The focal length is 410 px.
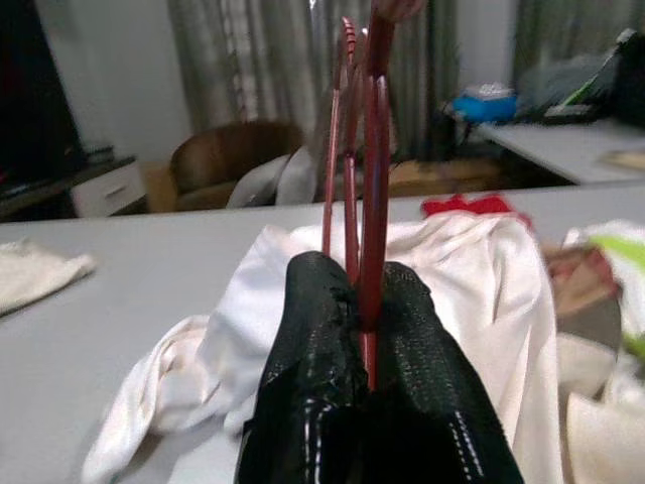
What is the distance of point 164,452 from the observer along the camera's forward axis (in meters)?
0.291

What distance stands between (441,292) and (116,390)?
0.287 meters

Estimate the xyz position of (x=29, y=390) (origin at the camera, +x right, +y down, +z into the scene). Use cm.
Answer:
(-25.9, 13.5, 37.3)

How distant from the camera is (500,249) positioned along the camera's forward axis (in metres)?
0.287

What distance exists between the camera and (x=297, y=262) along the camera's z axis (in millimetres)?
92

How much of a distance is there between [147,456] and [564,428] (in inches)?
10.31

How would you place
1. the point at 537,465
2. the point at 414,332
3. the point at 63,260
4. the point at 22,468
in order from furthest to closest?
the point at 63,260 > the point at 22,468 > the point at 537,465 > the point at 414,332

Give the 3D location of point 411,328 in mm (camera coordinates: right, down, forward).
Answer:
(15, 15, 68)

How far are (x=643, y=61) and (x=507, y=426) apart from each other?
1237 millimetres

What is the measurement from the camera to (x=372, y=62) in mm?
66

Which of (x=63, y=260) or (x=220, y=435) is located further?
(x=63, y=260)

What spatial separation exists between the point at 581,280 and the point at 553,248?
0.127ft

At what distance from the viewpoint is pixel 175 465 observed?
0.281 metres

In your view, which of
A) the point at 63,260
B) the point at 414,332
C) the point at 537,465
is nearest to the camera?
the point at 414,332

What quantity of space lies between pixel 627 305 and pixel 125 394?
1.215 ft

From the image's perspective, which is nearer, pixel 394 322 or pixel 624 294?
pixel 394 322

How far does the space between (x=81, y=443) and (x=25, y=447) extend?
43 millimetres

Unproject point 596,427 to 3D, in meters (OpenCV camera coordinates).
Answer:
(0.126, 0.085, 0.187)

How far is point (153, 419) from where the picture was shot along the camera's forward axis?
285 millimetres

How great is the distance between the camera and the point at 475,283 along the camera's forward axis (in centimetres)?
27.3

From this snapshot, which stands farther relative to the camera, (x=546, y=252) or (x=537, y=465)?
(x=546, y=252)

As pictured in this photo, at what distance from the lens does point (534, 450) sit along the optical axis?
0.615 ft

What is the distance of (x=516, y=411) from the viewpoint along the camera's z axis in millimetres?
203
